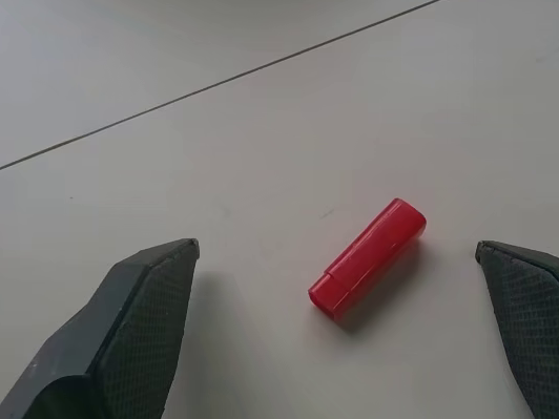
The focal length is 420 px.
Using depth, how far is the cap at pixel x=367, y=256 from point x=88, y=138 (mm)? Roughly is fine. Reply in plain English.
=> A straight line from the cap at pixel x=367, y=256 to point x=88, y=138 would be 103 mm long.
distance from camera to the cap at pixel x=367, y=256 (mm)? Roughly is fine. Reply in plain English.
=> The cap at pixel x=367, y=256 has a depth from the camera of 96 mm.
Point x=298, y=71 to point x=512, y=316, how far (mm)? Roughly is fine. Reply in plain English.
=> Between point x=298, y=71 and point x=512, y=316, the distance is 108 mm.
What distance separates point x=506, y=305 from point x=187, y=104 (mm)? Roughly is fine. Reply in plain English.
=> The distance separating point x=506, y=305 and point x=187, y=104 is roughly 116 mm.
Need to know the nearer one: point x=298, y=71 or point x=506, y=305. Reply in plain English.
=> Between point x=298, y=71 and point x=506, y=305, the lens is nearest to point x=506, y=305.
